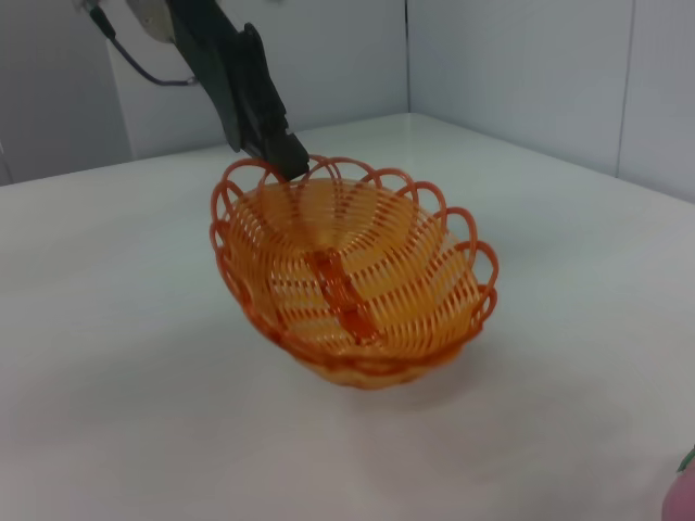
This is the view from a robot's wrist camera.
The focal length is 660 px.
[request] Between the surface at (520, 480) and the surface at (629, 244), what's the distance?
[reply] Straight line: 275 mm.
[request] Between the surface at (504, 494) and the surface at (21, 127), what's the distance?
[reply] Straight line: 1153 mm.
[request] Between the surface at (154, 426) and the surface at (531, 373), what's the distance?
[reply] Straight line: 205 mm.
